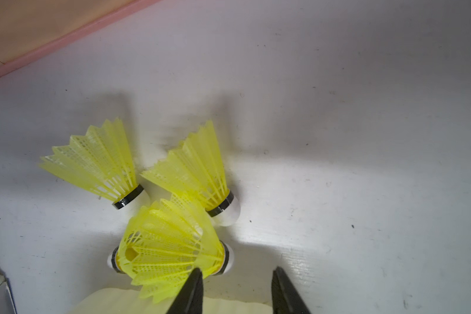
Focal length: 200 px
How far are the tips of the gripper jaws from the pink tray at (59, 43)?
0.237 metres
